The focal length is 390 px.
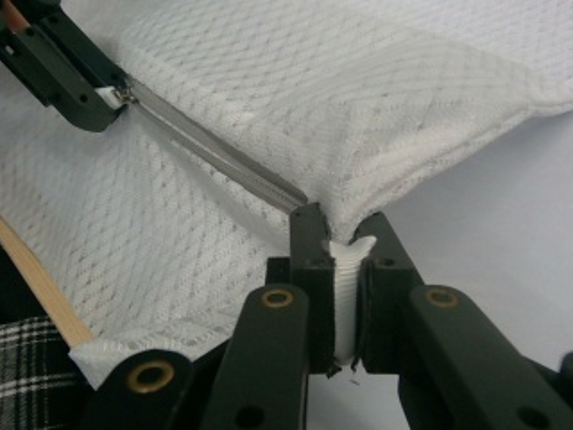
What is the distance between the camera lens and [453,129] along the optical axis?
0.12 meters

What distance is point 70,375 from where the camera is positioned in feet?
0.73

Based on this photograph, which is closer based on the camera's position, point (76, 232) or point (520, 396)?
point (520, 396)

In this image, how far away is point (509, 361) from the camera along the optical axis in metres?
0.05

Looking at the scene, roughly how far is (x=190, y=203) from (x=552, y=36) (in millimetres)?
180

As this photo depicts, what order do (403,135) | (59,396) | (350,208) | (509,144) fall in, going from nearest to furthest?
(350,208), (403,135), (509,144), (59,396)

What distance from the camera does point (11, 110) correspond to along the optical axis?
21.9 centimetres

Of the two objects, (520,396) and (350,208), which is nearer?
(520,396)

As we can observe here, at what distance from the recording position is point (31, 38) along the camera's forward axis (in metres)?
0.14

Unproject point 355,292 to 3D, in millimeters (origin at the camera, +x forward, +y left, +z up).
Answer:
(81, -14, -16)

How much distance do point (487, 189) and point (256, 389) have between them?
0.13 metres

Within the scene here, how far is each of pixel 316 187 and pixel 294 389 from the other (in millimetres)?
74

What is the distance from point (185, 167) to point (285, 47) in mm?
75

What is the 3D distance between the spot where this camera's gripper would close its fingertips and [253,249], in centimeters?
4.0

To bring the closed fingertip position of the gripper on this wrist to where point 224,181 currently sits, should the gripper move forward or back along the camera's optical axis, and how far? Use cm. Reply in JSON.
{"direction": "forward", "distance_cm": 3.4}

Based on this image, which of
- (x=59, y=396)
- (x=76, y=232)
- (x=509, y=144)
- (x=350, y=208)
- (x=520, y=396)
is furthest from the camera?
(x=59, y=396)

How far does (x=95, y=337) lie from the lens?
158 millimetres

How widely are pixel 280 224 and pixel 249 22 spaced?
121 millimetres

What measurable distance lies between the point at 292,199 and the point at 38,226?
0.14 m

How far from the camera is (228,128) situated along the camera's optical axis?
15.2 centimetres

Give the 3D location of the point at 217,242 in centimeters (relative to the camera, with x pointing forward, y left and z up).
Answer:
(15.1, 2.6, -1.1)

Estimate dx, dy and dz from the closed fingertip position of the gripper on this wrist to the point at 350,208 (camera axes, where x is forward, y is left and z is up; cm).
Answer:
(-1.2, -0.4, 0.8)

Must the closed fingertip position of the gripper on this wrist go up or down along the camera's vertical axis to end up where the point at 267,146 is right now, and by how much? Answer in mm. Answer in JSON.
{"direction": "up", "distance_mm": 31}

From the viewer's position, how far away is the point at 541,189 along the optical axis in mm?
147

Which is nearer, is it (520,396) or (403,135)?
(520,396)

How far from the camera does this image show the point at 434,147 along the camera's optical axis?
12.0 centimetres

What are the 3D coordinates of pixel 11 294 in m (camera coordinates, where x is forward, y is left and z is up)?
(0.255, 0.176, -0.051)
